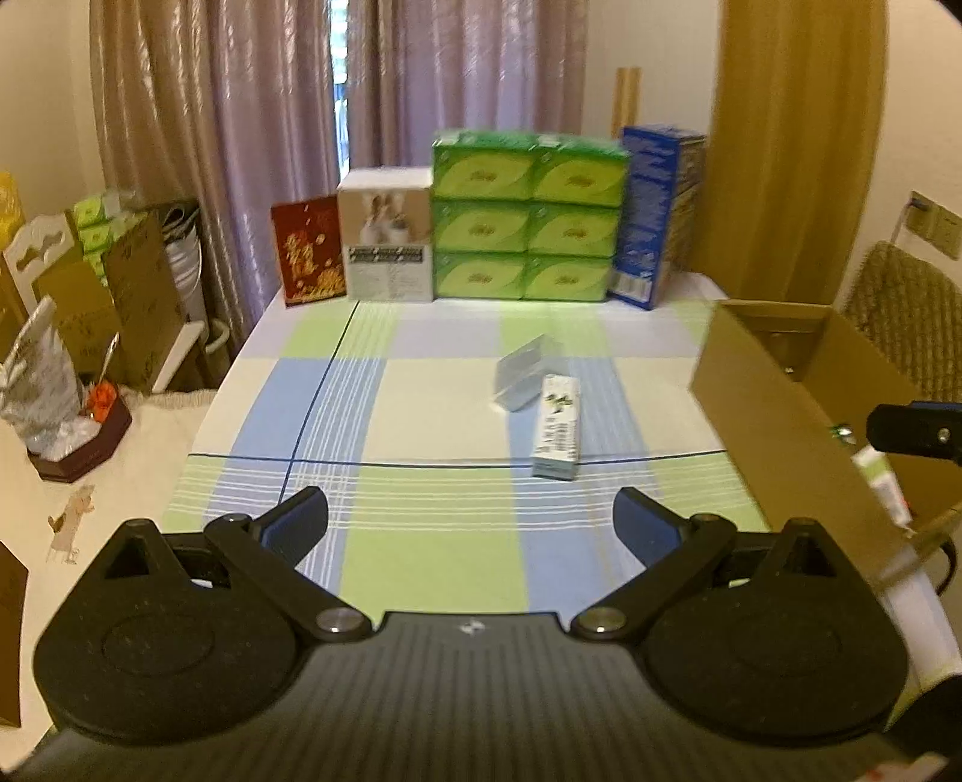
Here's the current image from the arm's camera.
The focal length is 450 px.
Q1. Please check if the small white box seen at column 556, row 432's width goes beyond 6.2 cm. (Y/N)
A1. N

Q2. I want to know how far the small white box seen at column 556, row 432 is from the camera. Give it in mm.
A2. 432 mm

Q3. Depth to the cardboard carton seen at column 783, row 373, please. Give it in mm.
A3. 339 mm

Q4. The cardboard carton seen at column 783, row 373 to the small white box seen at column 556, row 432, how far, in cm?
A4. 23 cm

